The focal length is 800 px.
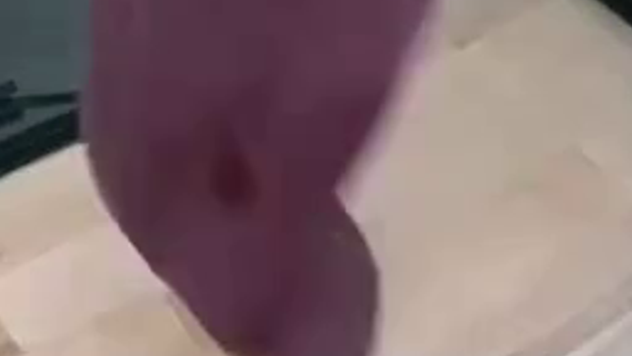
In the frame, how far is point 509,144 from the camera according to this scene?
1.600 ft

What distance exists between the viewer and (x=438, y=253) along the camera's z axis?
1.401ft

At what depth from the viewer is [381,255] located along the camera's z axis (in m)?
0.42

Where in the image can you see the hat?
[260, 60]

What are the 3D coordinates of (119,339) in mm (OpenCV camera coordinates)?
(-90, 74, 354)

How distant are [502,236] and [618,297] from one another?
0.06 m

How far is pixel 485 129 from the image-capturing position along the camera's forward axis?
1.610 feet

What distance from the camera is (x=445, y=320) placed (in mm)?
402

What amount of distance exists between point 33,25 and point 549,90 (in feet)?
5.08

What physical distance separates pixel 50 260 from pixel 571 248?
0.887 ft

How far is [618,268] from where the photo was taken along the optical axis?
44.6cm

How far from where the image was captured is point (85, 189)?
402 mm

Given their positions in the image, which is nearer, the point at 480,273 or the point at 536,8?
the point at 480,273

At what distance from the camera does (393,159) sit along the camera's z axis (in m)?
0.46

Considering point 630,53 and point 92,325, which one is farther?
point 630,53

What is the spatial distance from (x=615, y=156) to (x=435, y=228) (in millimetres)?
129

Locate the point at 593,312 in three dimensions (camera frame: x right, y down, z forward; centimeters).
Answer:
(13.6, 6.9, 42.4)
